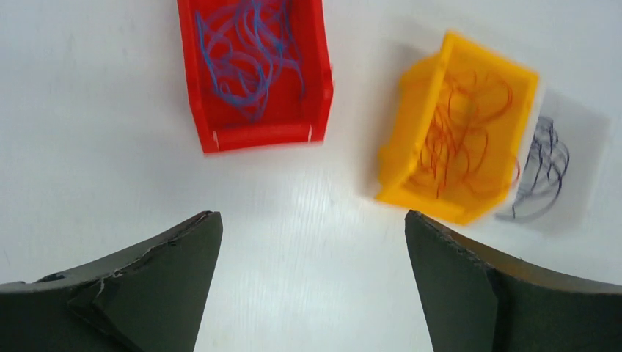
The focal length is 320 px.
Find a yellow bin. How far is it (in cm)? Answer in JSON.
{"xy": [449, 165], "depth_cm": 38.7}
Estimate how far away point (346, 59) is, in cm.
36.2
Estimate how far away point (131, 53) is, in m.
0.310
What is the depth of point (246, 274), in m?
0.353
